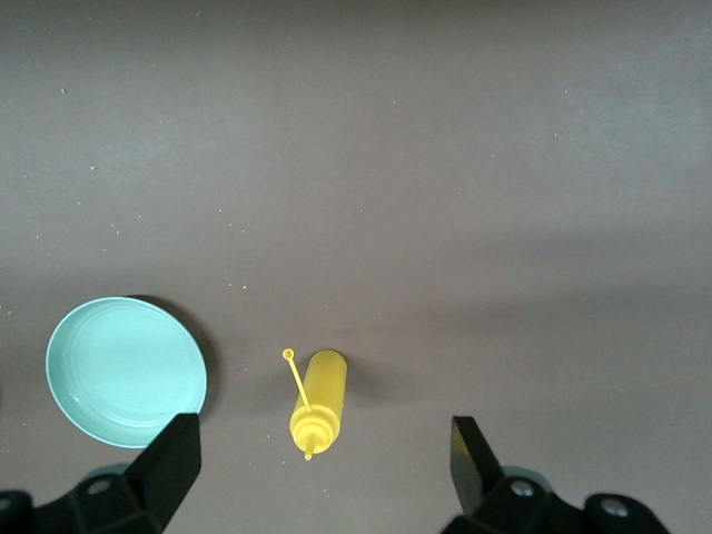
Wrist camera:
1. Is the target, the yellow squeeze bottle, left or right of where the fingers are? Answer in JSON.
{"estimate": "left"}
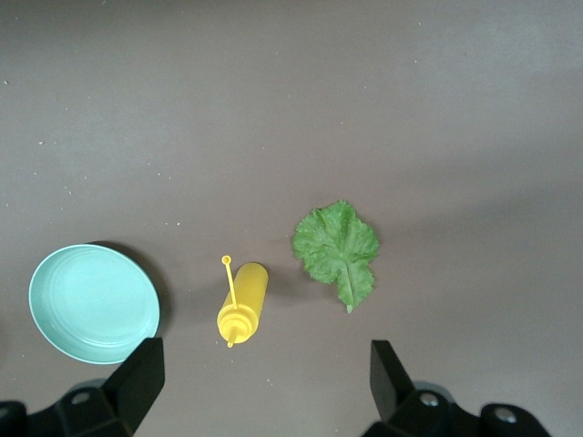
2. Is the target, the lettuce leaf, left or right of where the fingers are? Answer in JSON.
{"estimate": "right"}
